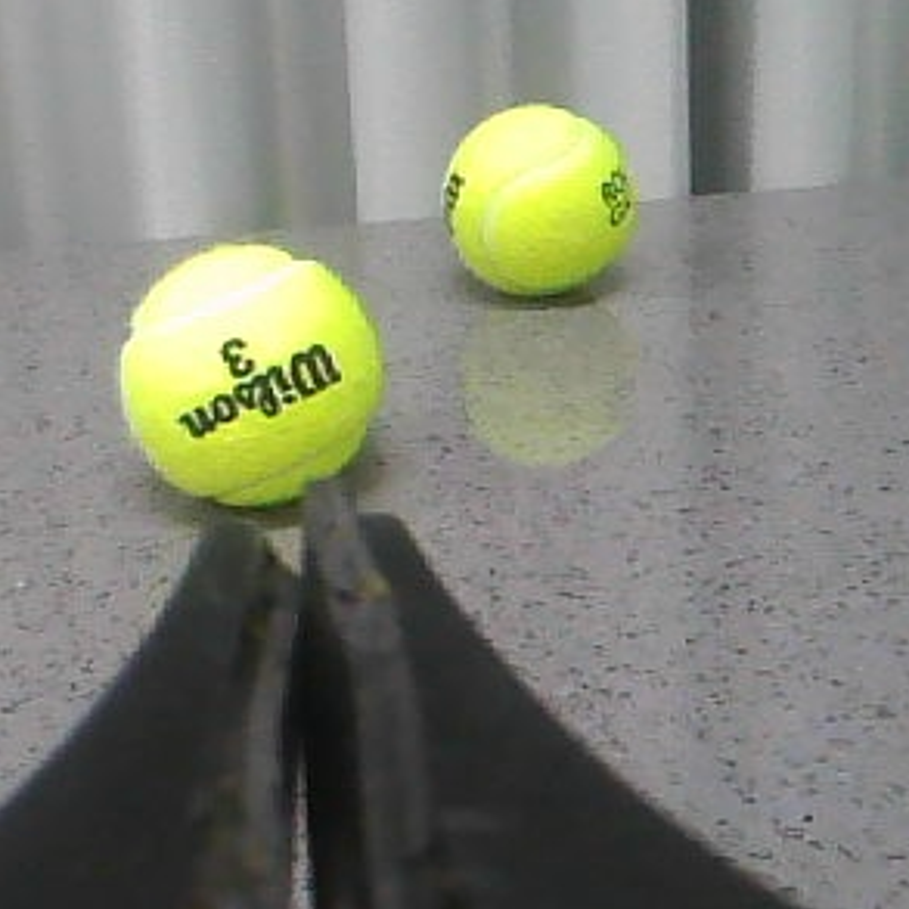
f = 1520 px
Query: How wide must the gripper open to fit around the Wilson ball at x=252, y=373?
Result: 6.6 centimeters.
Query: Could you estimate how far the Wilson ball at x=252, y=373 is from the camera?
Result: 37.1 centimeters.
